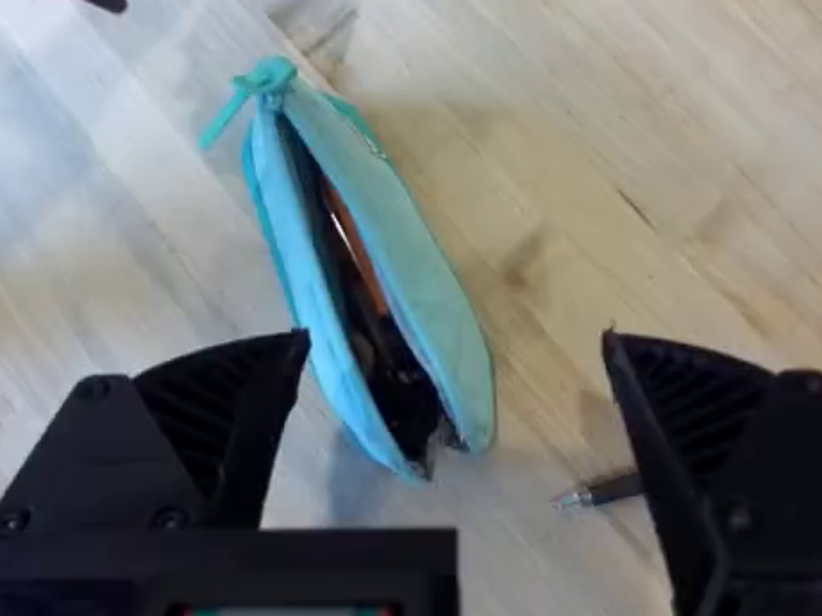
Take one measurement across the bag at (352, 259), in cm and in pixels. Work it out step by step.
True size ~ 20.1 cm
Edge pixels: (256, 66), (438, 432)
Size in pixels = sqrt((438 - 256)**2 + (432 - 66)**2) = 409 px
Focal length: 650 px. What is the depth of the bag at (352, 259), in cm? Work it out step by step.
Depth = focal length * true size / size in pixels = 650 * 20.1 / 409 = 31.9 cm
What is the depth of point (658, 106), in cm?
40.7
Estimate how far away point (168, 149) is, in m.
0.41
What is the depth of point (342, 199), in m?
0.31
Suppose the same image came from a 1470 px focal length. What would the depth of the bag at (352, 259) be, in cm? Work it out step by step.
Depth = focal length * true size / size in pixels = 1470 * 20.1 / 409 = 72.2 cm
